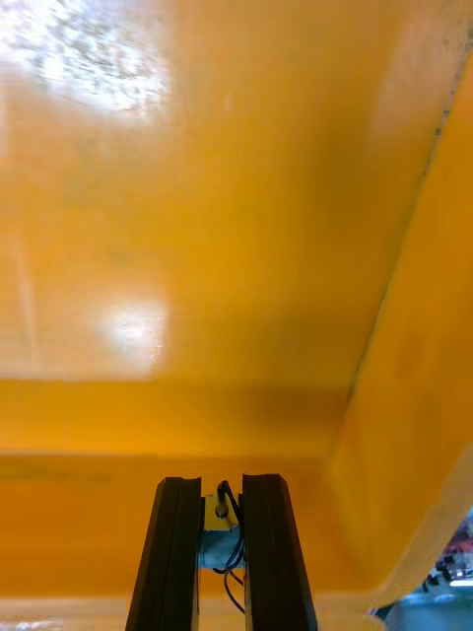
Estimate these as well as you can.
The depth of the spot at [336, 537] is 18.3 cm.
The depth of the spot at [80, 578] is 15.8 cm.
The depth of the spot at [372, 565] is 16.8 cm.
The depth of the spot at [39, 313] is 16.2 cm.
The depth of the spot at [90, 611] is 15.7 cm.
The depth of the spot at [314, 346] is 18.0 cm.
